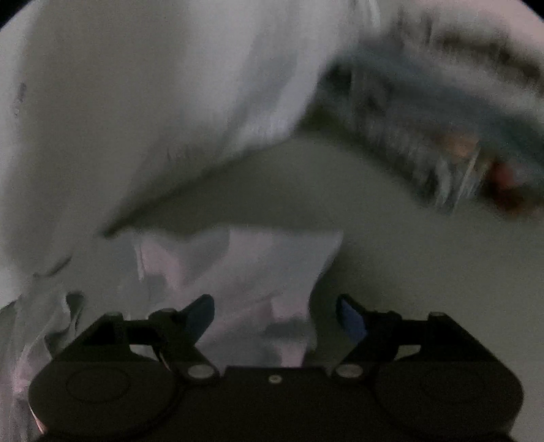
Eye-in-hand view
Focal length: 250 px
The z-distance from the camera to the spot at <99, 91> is 8.5 inches.
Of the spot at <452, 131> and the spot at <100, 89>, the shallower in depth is the spot at <452, 131>.
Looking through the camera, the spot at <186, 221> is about 10.0 inches away.
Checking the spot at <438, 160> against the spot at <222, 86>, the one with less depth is the spot at <438, 160>.
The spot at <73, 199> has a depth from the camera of 10.9 inches.
